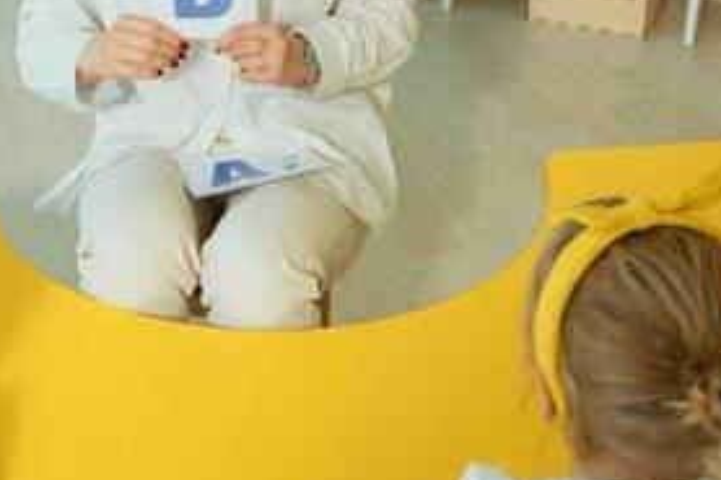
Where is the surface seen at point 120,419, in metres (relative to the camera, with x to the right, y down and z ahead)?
(-0.24, 0.18, 1.65)

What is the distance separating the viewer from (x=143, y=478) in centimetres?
158

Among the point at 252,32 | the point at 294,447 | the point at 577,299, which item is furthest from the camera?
the point at 252,32

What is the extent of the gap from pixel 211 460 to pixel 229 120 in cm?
75

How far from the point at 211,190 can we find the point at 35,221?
1.18 m

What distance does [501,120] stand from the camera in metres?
3.73

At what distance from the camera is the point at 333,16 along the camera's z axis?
2271 millimetres

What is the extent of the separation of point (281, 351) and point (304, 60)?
1.77 ft

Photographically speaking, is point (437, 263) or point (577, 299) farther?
point (437, 263)

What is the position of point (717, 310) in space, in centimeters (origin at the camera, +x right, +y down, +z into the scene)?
(27, 5, 129)

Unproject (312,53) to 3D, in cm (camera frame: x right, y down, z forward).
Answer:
(-6, -24, 218)

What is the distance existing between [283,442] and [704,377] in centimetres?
48

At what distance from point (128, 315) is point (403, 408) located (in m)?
0.33

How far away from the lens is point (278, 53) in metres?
2.09

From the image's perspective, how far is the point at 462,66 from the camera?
3.97 meters

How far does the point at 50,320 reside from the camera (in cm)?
179

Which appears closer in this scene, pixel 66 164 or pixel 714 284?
pixel 714 284

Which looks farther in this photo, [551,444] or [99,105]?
[99,105]

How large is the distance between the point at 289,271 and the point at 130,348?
0.35m

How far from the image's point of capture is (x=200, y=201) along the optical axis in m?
2.24

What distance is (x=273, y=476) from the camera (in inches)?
62.5

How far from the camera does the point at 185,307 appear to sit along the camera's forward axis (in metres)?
2.13

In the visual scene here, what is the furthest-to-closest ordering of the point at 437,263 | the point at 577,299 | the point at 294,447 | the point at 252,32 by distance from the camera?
the point at 437,263 > the point at 252,32 > the point at 294,447 > the point at 577,299
